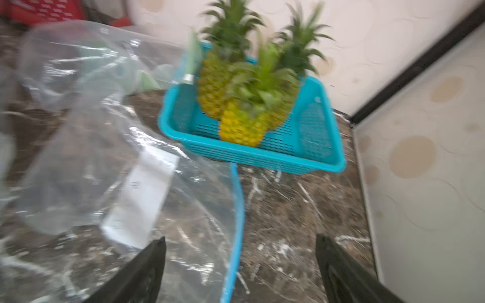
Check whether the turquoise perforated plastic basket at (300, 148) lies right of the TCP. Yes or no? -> yes
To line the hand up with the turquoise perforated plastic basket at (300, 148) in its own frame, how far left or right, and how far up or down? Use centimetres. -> right: 15.4 and down: 11.0
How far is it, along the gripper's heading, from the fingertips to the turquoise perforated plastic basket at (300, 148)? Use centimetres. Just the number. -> 34.5
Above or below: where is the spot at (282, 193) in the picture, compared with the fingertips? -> above
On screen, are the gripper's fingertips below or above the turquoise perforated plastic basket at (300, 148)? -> below
